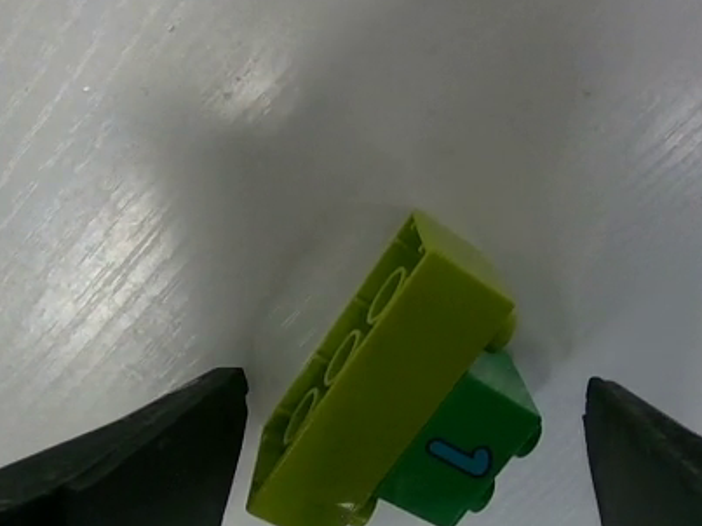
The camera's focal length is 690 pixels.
**Question:** If the robot turns its camera a little to the right, does the dark green lego at pixel (x=483, y=425) move toward the middle of the view?
**Answer:** yes

**Question:** Rotate this image 180 degrees: would the dark green lego at pixel (x=483, y=425) then appear higher than the yellow-green lego at pixel (x=432, y=307)?
**Answer:** yes

